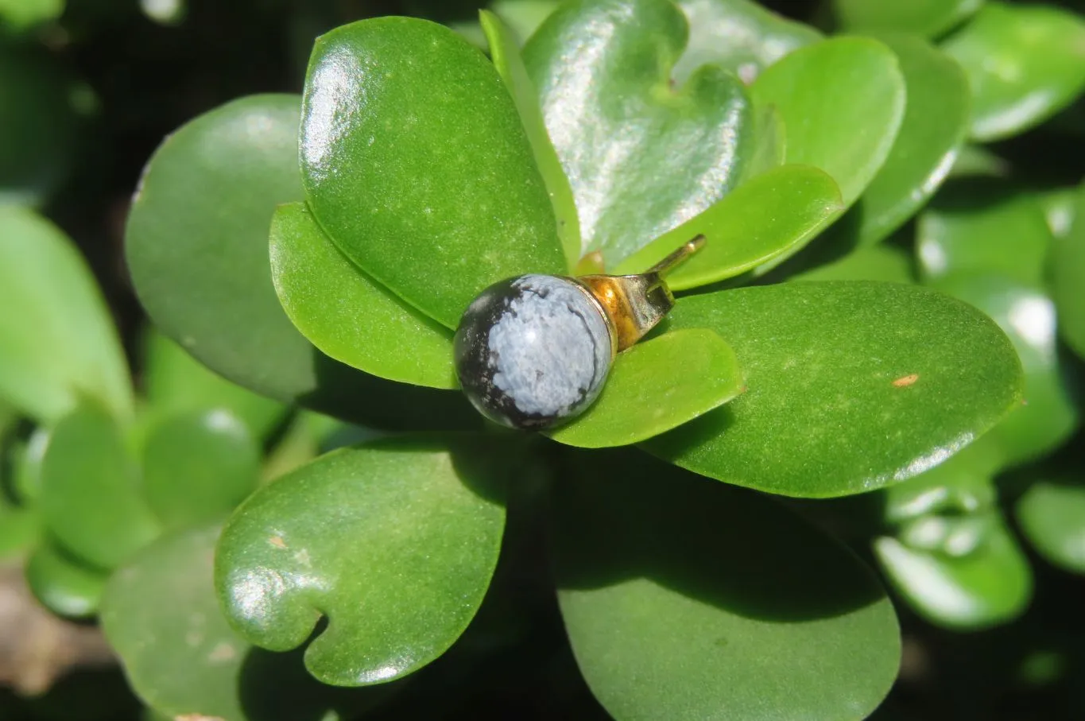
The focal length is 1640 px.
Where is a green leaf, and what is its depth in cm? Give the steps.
Location: (843, 385)
Edge pixels: (648, 441), (1019, 362)
Size in pixels = √((1019 - 648)² + (441 - 362)²) = 379 px
Physical size ≈ 2.3 cm
Distance from the camera = focal length · physical size / size in pixels = 1640 · 2.3 / 379 = 10.0 cm
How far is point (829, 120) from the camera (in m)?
0.111
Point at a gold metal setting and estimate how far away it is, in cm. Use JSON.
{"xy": [637, 296], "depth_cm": 10.2}
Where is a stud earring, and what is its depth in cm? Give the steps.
Location: (556, 340)
Edge pixels: (464, 388), (703, 245)
Size in pixels = √((703 - 464)² + (388 - 245)²) = 279 px
Physical size ≈ 1.6 cm
Distance from the camera = focal length · physical size / size in pixels = 1640 · 1.6 / 279 = 9.4 cm
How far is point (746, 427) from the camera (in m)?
0.098
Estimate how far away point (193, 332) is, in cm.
11.6
